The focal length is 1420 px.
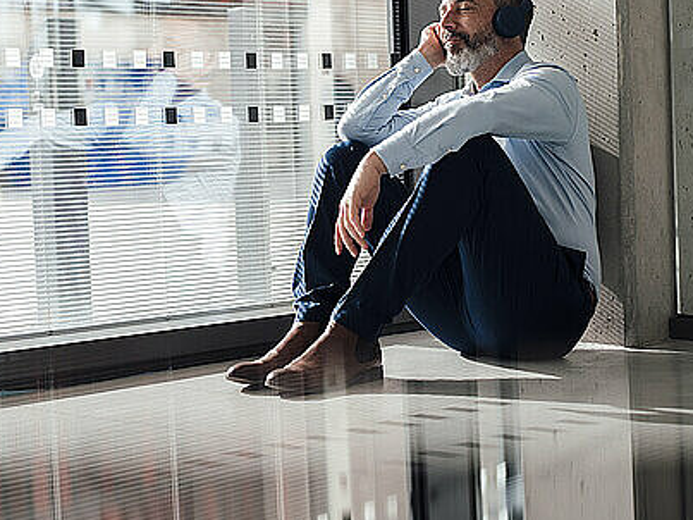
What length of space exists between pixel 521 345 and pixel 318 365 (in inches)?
23.9

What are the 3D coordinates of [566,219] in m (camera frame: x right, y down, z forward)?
(0.54, -0.10, 3.51)

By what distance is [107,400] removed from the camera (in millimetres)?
3168

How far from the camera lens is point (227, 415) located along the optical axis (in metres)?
2.90

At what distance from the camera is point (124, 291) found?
3715 millimetres

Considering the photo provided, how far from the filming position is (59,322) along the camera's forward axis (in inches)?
142

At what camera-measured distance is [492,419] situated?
8.99 feet

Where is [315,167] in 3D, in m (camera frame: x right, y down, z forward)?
(-0.09, -0.27, 4.14)

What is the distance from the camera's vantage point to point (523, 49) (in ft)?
12.0

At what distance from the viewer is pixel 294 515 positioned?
2.03m

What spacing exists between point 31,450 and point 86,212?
1129 millimetres

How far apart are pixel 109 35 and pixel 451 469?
179 cm

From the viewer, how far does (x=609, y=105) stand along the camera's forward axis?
379 cm

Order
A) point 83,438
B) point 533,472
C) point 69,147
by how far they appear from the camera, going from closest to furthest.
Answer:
point 533,472 → point 83,438 → point 69,147

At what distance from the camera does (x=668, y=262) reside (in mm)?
3866

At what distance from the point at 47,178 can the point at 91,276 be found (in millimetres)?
286

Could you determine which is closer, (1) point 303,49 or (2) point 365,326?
(2) point 365,326

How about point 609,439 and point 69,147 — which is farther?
point 69,147

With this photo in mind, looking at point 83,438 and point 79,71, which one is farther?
point 79,71

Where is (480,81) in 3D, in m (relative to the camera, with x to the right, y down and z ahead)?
(0.35, -0.46, 3.67)

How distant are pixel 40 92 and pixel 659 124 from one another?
164 cm

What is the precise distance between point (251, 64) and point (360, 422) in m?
1.49

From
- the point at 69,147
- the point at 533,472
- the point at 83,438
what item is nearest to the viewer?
the point at 533,472
